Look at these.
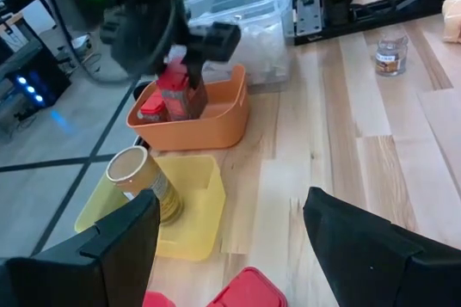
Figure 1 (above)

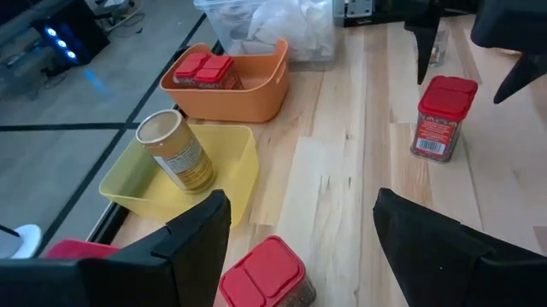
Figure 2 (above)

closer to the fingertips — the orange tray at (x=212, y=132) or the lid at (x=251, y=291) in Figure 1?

the lid

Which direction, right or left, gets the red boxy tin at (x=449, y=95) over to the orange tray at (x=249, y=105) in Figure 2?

left

